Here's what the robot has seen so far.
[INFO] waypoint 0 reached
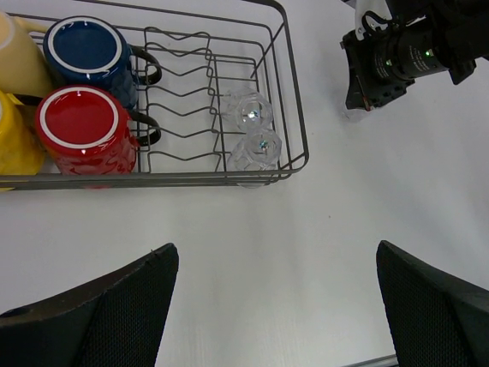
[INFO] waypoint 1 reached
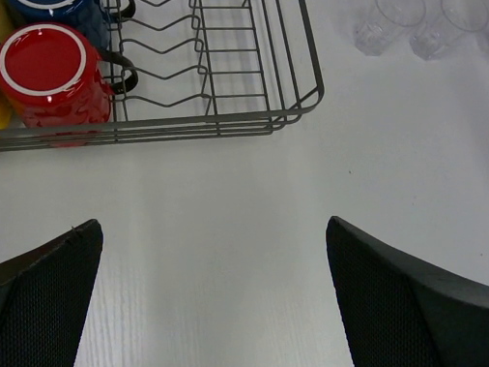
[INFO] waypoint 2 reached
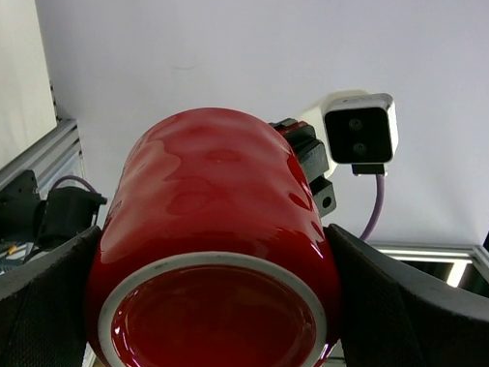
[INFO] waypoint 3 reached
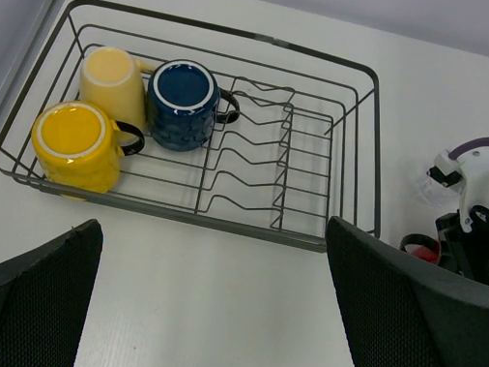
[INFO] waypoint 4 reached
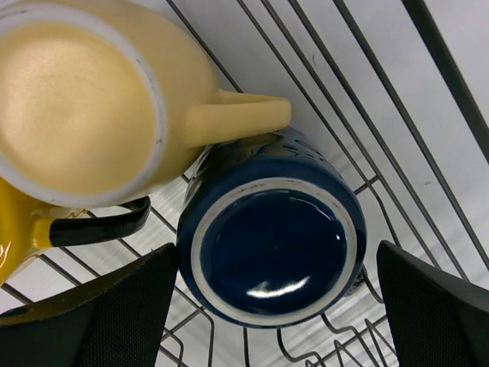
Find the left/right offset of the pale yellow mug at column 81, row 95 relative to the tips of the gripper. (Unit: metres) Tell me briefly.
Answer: Approximately 0.054 m to the left.
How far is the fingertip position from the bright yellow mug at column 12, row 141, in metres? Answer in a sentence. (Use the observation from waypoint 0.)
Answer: Distance is 0.317 m.
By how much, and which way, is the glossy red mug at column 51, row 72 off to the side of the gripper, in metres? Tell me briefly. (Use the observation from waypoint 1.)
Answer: Maybe 0.134 m to the left.
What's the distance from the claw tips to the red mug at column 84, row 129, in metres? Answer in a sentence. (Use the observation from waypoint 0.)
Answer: I'd put it at 0.277 m.
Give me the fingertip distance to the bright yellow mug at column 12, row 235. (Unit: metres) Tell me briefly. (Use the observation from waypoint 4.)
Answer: Approximately 0.101 m.
